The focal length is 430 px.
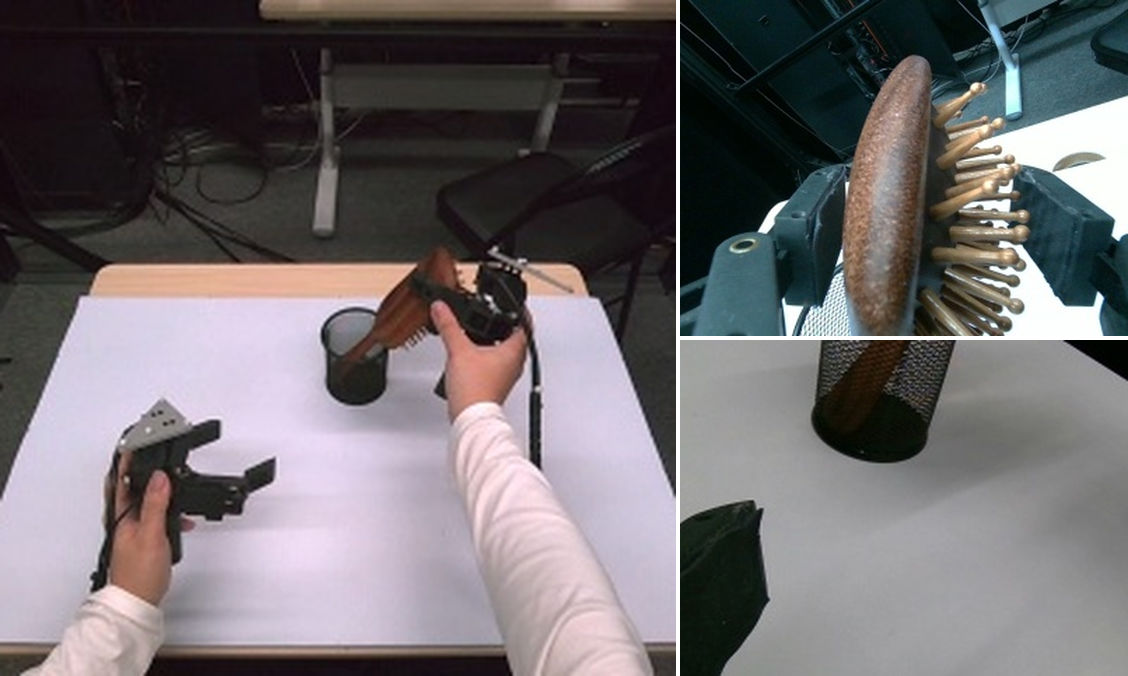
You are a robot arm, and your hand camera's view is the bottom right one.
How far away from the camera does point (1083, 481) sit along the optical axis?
327mm

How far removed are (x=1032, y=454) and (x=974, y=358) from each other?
0.16m

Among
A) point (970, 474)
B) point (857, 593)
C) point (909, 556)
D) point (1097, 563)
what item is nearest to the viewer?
point (857, 593)

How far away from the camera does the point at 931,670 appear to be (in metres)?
0.19

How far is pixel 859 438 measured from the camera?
277 millimetres

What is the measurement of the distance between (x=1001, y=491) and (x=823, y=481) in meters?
0.12

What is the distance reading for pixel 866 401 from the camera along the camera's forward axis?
258 millimetres

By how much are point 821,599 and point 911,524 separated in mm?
73

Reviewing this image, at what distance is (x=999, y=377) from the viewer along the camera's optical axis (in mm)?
426

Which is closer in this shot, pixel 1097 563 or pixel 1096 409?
pixel 1097 563

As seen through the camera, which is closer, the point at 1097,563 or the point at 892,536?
the point at 892,536

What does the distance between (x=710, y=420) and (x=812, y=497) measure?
0.09 m

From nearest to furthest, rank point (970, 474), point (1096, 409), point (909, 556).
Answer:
point (909, 556) < point (970, 474) < point (1096, 409)

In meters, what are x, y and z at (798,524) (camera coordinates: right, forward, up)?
(-0.056, 0.234, -0.009)

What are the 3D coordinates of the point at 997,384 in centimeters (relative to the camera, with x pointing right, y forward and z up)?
(9.4, 41.6, 12.3)

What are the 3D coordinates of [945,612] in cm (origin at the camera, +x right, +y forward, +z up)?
(2.1, 21.3, -5.3)

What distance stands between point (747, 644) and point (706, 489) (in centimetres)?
9.7

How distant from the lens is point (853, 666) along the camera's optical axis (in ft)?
0.60

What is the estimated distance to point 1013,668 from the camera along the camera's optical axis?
0.20m

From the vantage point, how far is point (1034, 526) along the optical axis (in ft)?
0.90

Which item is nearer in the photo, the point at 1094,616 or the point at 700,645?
the point at 700,645

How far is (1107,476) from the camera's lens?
1.120ft

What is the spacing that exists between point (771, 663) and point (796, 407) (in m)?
0.19
